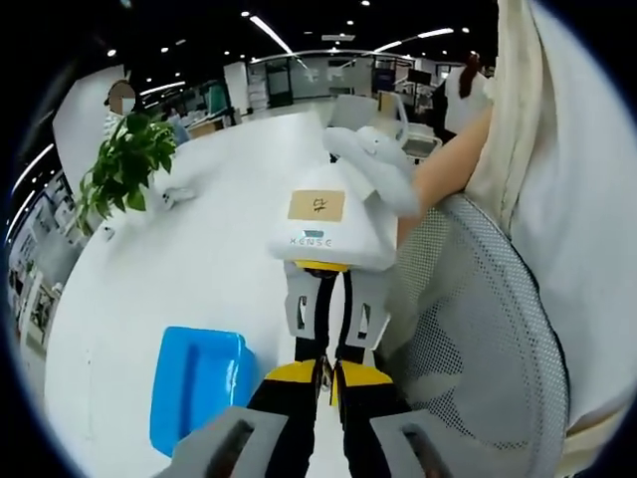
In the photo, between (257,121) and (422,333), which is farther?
(257,121)

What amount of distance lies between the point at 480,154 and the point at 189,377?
17.72 inches

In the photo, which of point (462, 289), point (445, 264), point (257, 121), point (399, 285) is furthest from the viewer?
point (257, 121)

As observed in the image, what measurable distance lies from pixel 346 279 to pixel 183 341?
235 millimetres

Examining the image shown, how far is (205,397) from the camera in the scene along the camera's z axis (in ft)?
0.61

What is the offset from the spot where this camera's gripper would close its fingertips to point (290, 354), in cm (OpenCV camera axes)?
(-5.4, 5.8, 12.1)

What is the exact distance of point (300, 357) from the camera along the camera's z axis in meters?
0.16

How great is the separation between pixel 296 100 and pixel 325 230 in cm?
619.8

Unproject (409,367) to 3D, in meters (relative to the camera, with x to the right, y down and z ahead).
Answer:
(0.105, 0.145, 0.239)

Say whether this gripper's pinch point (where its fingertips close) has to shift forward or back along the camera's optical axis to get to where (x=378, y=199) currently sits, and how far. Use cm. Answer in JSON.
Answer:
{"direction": "back", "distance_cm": 2.1}

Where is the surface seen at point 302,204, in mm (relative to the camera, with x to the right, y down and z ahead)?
(-13, -24, 91)

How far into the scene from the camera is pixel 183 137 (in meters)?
1.30

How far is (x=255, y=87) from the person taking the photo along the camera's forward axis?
387.0 cm

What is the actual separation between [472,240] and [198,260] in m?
0.43

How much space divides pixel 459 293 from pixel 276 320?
23.4 cm

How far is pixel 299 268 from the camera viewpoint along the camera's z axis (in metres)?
0.16

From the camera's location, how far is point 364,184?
0.290 feet

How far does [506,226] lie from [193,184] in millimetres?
795

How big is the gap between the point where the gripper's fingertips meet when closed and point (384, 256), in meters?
0.07

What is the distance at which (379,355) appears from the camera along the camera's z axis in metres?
0.27

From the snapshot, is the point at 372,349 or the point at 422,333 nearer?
the point at 372,349

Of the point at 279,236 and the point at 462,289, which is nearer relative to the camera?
the point at 279,236

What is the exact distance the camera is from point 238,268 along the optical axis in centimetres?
32.8

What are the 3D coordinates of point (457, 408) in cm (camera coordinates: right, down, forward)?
(14.7, 17.3, 16.4)

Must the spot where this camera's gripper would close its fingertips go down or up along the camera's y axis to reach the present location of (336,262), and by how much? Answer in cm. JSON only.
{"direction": "up", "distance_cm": 5.7}

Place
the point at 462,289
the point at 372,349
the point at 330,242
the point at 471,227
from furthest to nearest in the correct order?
1. the point at 462,289
2. the point at 471,227
3. the point at 372,349
4. the point at 330,242

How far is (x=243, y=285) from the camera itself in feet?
1.00
